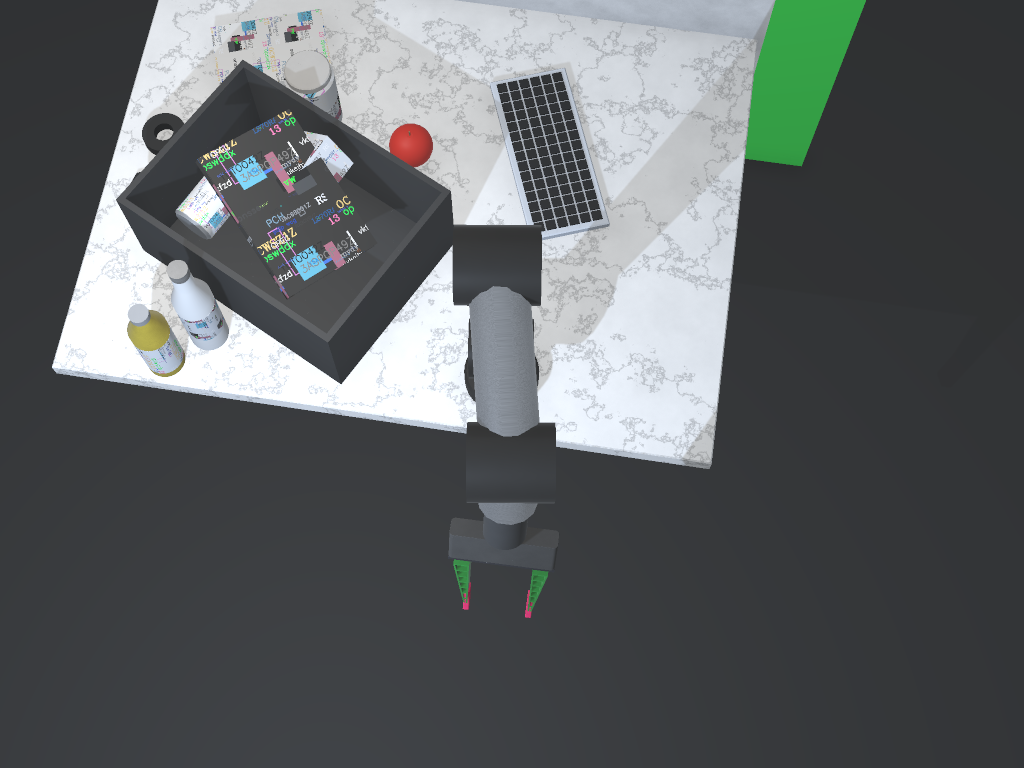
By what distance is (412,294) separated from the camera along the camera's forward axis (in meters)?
2.223

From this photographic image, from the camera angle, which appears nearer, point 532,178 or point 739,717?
point 532,178

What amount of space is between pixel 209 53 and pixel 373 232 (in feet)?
1.468

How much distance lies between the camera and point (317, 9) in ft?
7.834

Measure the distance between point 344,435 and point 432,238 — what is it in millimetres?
1018

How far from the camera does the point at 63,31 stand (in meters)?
3.450

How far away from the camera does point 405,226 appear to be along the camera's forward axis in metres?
2.266

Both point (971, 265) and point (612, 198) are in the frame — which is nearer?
point (612, 198)

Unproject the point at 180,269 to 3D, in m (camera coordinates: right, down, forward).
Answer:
(-0.469, -0.162, 1.987)

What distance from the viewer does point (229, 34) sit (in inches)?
93.30

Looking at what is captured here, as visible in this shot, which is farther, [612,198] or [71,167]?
[71,167]

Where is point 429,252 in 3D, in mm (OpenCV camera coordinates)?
(-128, -204, 2178)

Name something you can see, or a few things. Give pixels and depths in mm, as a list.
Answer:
- book [286,203]: 2071 mm

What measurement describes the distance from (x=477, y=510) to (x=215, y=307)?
41.83 inches

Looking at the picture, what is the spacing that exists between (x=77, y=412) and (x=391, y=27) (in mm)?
1226

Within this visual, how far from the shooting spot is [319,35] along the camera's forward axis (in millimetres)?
2369

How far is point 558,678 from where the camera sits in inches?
113.94

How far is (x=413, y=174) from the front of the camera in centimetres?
211.0
